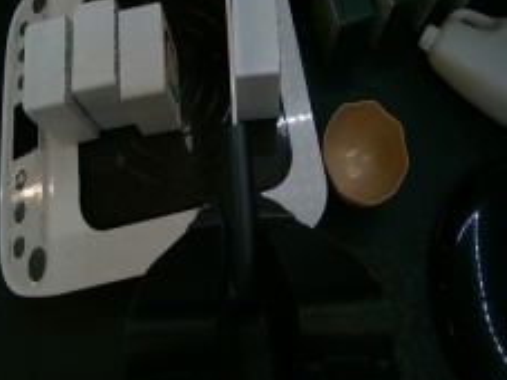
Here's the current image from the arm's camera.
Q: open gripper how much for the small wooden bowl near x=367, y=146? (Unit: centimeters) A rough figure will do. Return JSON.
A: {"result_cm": 4}
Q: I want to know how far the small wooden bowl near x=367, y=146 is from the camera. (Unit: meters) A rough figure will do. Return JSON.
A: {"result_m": 0.20}
